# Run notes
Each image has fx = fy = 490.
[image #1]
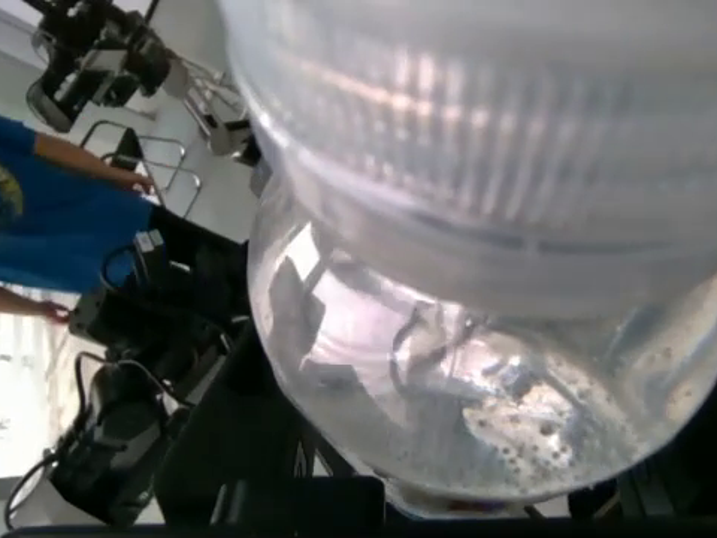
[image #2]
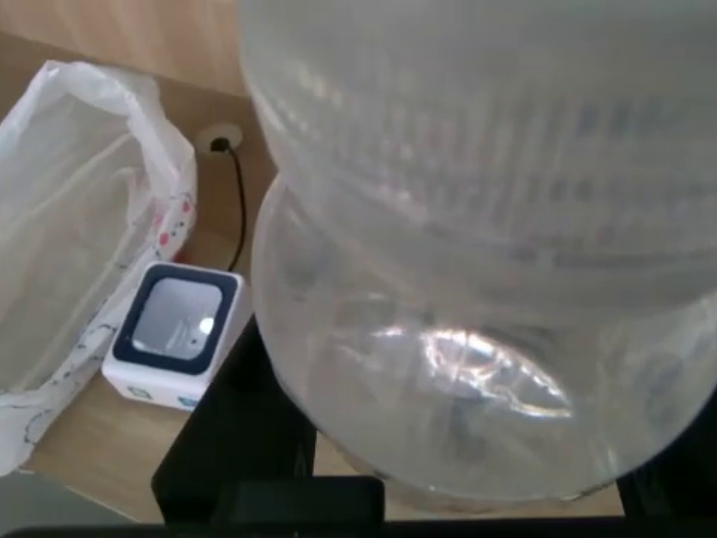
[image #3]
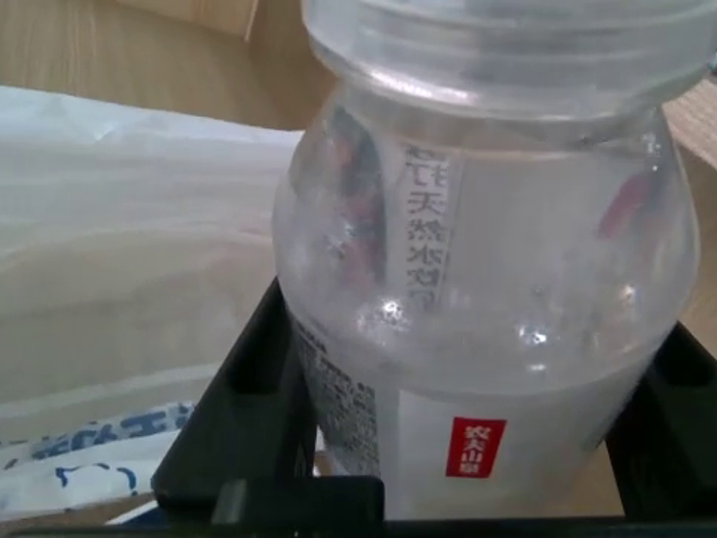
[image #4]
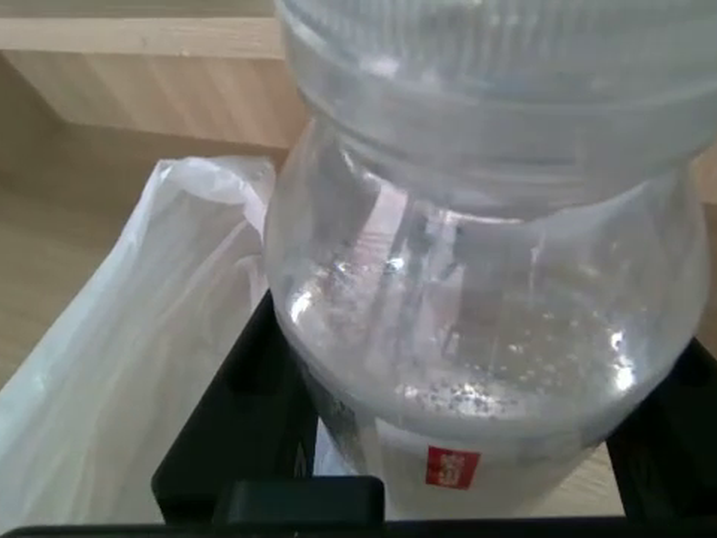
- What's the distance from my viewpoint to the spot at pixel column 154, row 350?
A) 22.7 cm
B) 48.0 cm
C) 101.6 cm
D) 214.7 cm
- B
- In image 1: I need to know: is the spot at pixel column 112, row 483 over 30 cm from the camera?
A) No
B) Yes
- B
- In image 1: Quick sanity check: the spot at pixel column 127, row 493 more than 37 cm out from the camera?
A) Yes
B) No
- A
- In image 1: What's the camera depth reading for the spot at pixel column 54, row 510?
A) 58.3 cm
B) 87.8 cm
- A
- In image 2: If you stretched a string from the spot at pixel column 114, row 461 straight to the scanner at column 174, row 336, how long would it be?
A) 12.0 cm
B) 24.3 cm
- A
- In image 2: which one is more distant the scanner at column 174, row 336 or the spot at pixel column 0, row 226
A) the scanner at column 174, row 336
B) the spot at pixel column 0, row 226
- B
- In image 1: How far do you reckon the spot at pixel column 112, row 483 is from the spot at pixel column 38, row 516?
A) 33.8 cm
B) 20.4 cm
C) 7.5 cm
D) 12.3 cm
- C
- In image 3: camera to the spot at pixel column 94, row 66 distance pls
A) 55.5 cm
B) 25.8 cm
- A
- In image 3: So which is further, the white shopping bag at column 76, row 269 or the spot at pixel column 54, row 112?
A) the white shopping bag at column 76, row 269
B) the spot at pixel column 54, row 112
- A
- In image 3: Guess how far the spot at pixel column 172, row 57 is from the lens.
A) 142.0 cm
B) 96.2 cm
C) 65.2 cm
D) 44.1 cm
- C
